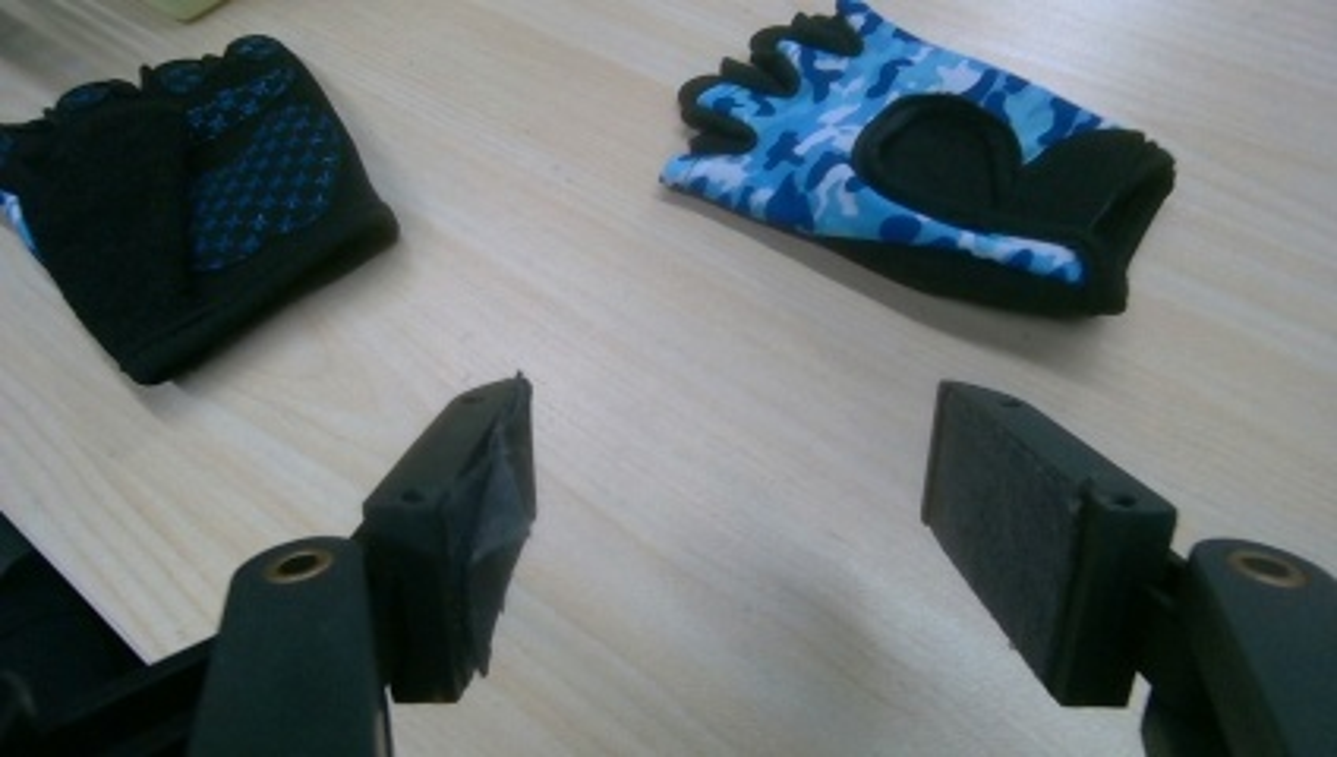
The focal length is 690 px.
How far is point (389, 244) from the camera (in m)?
0.178
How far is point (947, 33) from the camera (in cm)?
21.5
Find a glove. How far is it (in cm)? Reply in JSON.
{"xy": [878, 146], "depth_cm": 16.6}
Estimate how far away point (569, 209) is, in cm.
18.3
